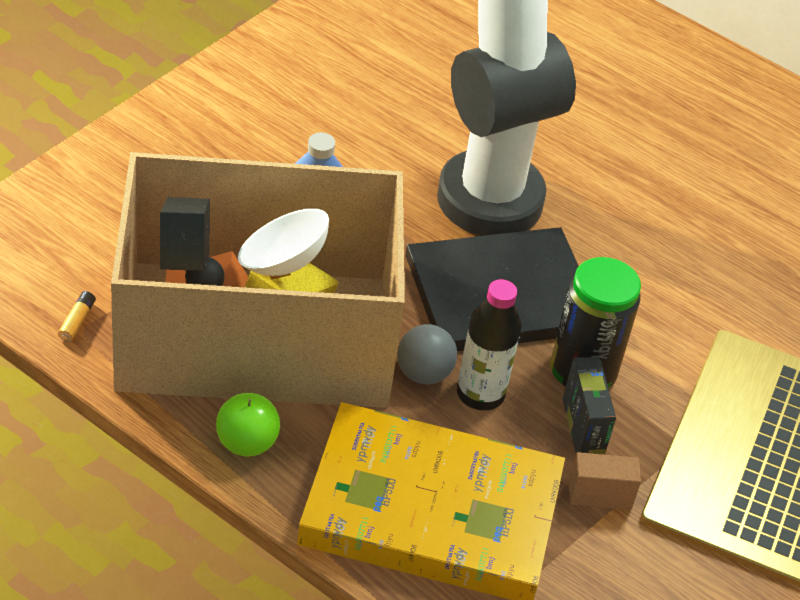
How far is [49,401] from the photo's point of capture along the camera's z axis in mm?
2623

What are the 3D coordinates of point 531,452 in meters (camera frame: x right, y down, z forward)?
(0.140, 0.162, 1.813)

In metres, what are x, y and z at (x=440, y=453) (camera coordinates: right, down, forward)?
(0.043, 0.162, 1.800)

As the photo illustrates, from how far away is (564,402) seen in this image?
6.254 ft

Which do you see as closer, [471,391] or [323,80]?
[471,391]

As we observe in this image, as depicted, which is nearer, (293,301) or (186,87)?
(293,301)

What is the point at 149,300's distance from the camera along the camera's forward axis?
1.752 m

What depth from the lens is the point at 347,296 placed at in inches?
69.12

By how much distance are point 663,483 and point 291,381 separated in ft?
1.362

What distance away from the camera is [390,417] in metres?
1.826

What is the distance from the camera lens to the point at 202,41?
3263 millimetres

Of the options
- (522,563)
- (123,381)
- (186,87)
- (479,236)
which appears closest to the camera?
(522,563)

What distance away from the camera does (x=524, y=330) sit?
6.414 feet

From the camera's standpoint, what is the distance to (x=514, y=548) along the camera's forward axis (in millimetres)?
1725

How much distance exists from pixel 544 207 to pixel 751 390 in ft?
1.194

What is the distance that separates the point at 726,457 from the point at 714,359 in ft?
0.471

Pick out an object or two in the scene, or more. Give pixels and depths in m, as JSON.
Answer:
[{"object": "book", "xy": [433, 503], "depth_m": 1.754}, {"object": "box", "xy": [489, 258], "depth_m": 2.030}]

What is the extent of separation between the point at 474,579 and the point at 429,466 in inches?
5.34
